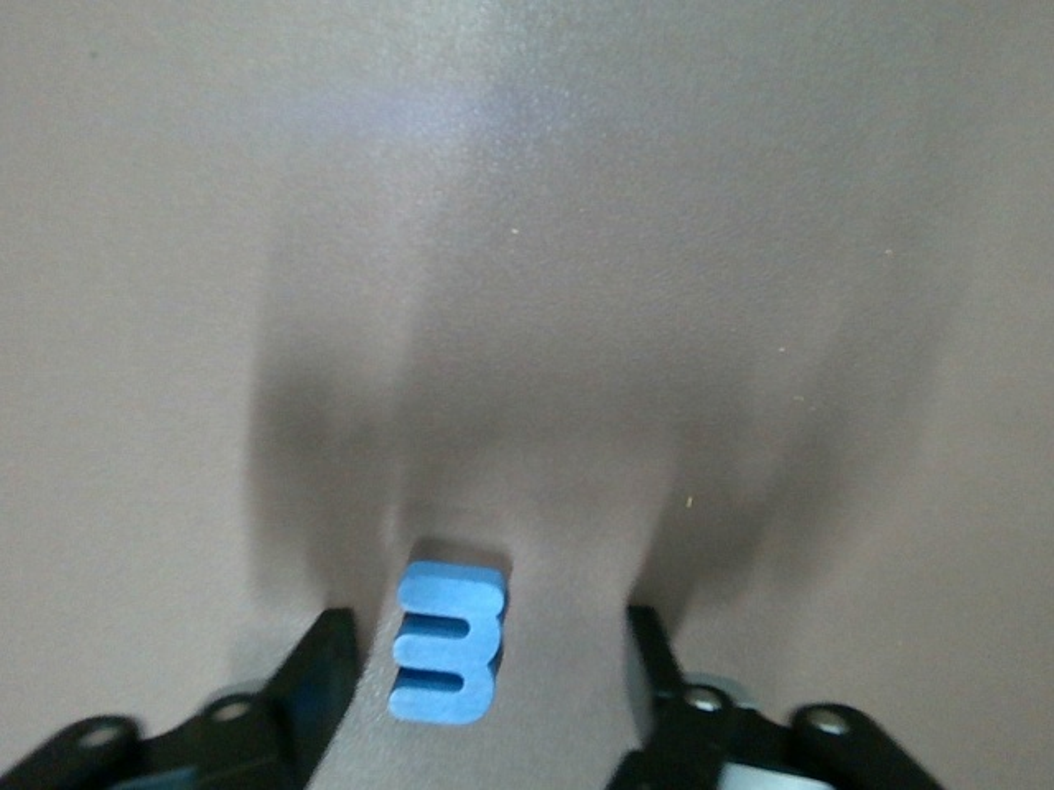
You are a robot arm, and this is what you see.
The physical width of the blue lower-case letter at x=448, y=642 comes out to 2 cm.
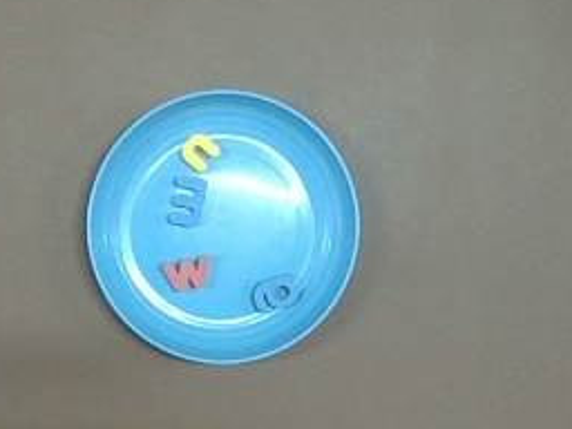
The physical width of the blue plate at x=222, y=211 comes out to 20 cm.
